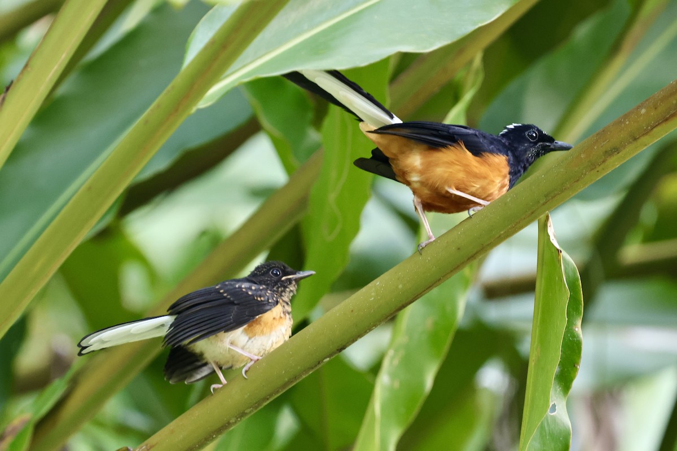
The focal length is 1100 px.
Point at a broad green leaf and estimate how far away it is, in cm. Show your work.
Position in the image: (338, 194)
Edge pixels: (301, 318), (370, 66)
Apparent span = √((370 - 301)² + (318 - 66)²) = 261 px
Real span ≈ 16.0 cm
Depth = focal length · real span / apparent span = 1100 · 16.0 / 261 = 67.4 cm
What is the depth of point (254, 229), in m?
0.75
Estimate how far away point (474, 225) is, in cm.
47.9
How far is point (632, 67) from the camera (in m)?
0.85
